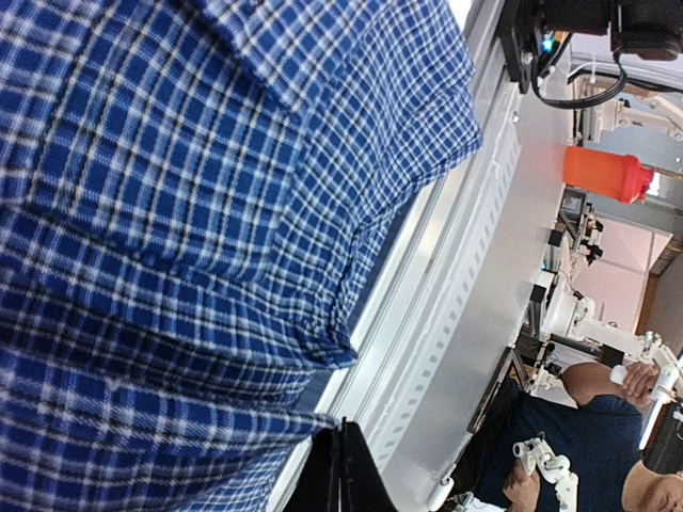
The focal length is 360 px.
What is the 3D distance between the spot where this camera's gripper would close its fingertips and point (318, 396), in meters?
0.05

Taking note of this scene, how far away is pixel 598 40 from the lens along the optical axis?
40.0cm

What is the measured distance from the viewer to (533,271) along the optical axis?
0.52 meters

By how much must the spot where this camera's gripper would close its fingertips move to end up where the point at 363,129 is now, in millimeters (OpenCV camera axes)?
(7, -89, 12)

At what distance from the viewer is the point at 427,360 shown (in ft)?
0.75

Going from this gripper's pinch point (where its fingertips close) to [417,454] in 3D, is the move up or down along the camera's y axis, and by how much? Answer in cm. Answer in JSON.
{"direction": "down", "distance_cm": 14.0}

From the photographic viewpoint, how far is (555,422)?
28.41 inches

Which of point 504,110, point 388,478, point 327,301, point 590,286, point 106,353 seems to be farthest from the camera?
point 590,286

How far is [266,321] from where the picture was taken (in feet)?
0.28

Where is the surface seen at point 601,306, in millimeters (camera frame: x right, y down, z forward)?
(2452, 516, 2760)

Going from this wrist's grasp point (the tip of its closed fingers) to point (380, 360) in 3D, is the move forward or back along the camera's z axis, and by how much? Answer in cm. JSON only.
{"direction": "forward", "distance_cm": 8.2}

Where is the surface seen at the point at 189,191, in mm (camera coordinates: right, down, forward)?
(-29, -11, 65)

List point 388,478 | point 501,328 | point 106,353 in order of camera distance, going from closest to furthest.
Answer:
point 106,353 → point 388,478 → point 501,328

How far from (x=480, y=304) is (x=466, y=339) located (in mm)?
33

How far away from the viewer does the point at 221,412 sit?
7.3 cm

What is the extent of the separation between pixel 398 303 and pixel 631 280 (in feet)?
12.15

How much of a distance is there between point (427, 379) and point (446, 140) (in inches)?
6.73

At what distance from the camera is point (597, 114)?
0.87 metres

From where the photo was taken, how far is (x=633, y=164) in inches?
19.05

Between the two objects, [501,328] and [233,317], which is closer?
[233,317]

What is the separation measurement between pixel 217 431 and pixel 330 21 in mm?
96

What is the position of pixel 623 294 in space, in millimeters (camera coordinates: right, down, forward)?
(2666, 407, 2665)

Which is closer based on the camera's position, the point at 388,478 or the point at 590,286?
the point at 388,478

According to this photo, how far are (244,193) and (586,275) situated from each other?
374.0cm

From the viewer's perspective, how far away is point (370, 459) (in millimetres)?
72

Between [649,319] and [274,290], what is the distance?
3868 millimetres

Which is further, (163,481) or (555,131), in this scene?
(555,131)
